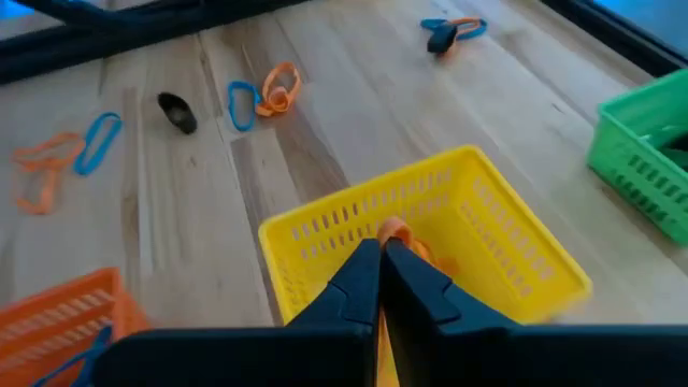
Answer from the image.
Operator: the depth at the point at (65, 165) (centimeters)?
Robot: ~33.6 centimeters
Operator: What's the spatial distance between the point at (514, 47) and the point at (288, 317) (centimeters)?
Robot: ~36.9 centimeters
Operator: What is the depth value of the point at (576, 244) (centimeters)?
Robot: ~24.8 centimeters
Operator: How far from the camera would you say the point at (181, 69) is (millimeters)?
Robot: ~411 millimeters
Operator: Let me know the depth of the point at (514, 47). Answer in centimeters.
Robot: ~38.2 centimeters
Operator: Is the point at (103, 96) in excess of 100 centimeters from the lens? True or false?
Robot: False
